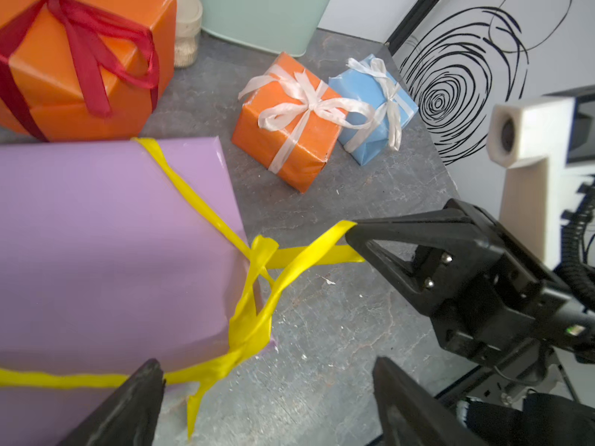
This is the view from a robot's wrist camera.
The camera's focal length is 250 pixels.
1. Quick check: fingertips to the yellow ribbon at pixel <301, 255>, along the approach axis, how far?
9.4cm
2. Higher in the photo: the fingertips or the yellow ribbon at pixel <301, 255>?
the yellow ribbon at pixel <301, 255>
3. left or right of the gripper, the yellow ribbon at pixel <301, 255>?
right
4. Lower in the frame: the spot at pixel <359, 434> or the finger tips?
the spot at pixel <359, 434>
